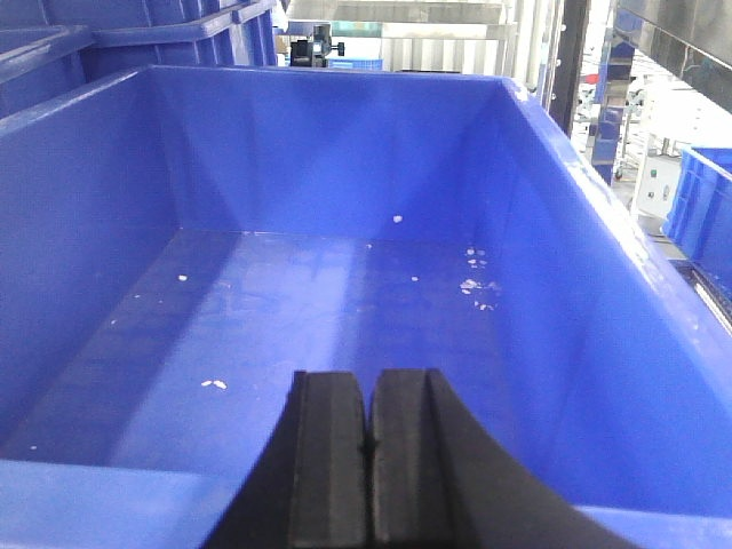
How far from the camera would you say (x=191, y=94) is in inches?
20.83

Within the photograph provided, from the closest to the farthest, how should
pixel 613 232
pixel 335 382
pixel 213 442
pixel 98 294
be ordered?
1. pixel 335 382
2. pixel 613 232
3. pixel 213 442
4. pixel 98 294

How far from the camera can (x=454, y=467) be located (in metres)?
0.078

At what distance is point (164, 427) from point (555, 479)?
230 millimetres

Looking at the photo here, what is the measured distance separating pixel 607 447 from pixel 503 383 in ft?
0.550

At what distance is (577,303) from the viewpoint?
27.2 cm

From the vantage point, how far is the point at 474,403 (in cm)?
37.8

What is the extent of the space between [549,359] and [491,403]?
0.081 m

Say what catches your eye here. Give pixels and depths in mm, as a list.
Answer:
- bin (343, 297): 485 mm

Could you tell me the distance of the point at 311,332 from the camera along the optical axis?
0.442 m

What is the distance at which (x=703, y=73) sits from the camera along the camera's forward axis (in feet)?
1.950

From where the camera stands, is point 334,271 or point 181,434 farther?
point 334,271

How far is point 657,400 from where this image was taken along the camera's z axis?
0.626 feet

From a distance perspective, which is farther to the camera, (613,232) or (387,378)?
(613,232)

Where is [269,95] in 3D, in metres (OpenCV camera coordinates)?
(-0.089, -0.147, 0.524)

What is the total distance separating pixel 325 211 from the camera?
57.2cm

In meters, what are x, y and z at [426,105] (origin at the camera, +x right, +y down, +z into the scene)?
(0.055, -0.136, 0.518)

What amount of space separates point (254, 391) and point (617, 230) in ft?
0.828
